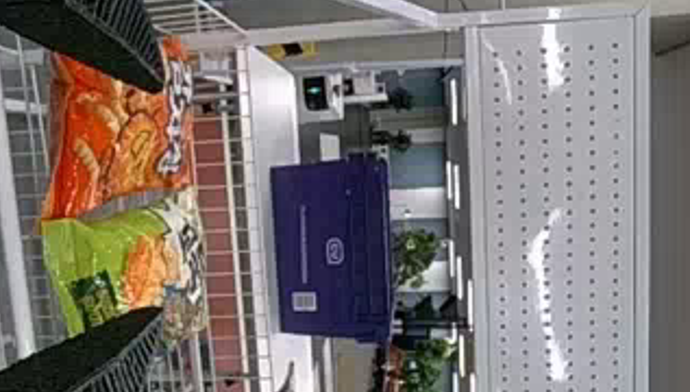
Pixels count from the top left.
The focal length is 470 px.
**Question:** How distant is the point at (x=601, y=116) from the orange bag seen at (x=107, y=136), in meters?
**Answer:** 0.476 m.

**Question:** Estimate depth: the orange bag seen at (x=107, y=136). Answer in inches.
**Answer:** 13.3 in.

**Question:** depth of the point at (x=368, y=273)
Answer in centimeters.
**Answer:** 133.6 cm.

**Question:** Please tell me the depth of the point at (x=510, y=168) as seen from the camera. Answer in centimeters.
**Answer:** 51.9 cm.

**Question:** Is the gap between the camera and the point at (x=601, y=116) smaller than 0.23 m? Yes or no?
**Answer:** No.

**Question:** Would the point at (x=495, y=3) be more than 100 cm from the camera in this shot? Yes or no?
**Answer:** Yes.

